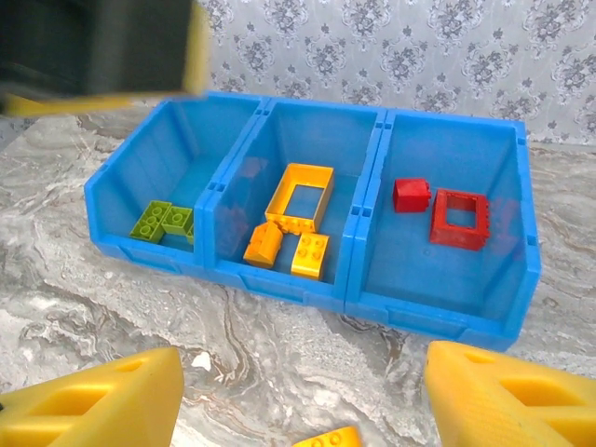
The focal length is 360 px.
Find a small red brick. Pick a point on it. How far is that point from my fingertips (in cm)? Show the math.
Where the fingertips would meet: at (303, 361), depth ≈ 9.3 cm
Small red brick: at (410, 196), depth ≈ 45.5 cm
Ahead = object depth - fingertip depth = 45.5 - 9.3 = 36.2 cm
Right of the fingertips ≈ 13.8 cm
Down from the fingertips ≈ -7.0 cm
Straight-line distance = √(ahead² + right² + down²) = √(36.2² + 13.8² + (-7.0)²) = 39.4 cm
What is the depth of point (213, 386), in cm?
36.1
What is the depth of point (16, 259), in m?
0.49
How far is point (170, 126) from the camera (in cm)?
51.0
